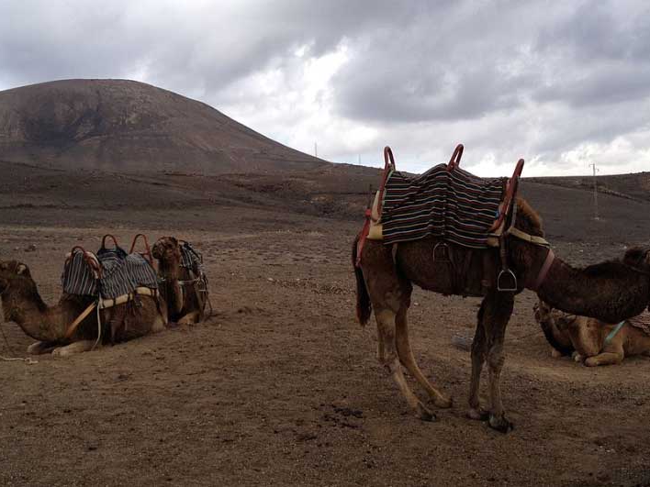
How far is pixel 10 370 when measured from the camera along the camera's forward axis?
7.53 metres

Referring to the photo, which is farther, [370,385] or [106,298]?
[106,298]

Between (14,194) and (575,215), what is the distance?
109ft

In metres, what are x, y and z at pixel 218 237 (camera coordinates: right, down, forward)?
(-4.03, -0.24, 25.54)

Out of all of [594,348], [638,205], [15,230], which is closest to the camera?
[594,348]

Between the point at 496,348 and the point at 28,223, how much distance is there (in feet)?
84.2

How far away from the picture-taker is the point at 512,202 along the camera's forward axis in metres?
5.62

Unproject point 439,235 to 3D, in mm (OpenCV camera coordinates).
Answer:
(970, -70, 5727)

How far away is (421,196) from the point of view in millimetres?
5963

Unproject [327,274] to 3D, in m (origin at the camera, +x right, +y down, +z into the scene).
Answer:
(0.06, 0.74, 16.08)

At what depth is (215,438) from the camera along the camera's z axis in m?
5.51

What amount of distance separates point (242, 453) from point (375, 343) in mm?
3591

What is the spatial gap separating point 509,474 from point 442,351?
147 inches

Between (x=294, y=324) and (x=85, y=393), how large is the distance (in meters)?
3.64

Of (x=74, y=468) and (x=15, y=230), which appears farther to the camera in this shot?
(x=15, y=230)

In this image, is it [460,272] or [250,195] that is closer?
[460,272]

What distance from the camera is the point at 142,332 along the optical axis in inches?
357

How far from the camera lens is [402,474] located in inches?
196

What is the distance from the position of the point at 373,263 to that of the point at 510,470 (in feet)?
6.88

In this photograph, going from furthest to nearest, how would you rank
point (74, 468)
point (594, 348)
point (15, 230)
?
1. point (15, 230)
2. point (594, 348)
3. point (74, 468)

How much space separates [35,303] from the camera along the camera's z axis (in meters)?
8.54

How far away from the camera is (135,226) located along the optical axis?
2907cm

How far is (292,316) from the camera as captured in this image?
10233mm
